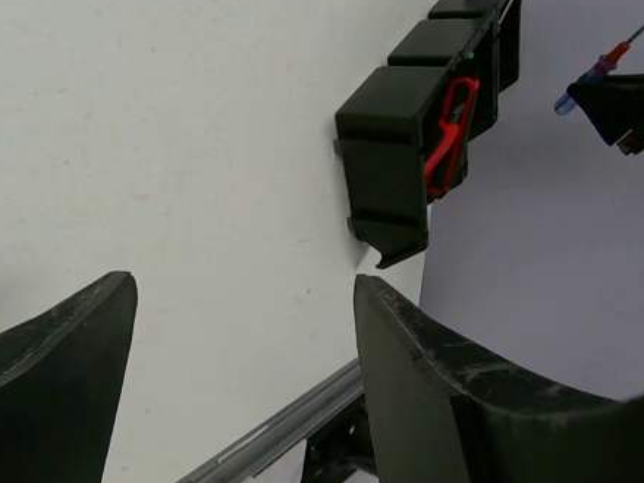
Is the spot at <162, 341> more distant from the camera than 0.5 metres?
Nope

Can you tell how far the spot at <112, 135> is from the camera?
0.295 metres

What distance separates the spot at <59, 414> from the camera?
0.094 metres

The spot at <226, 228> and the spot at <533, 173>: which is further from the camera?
The spot at <533, 173>

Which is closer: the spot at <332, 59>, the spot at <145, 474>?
The spot at <145, 474>

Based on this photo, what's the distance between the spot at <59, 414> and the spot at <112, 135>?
0.229 metres

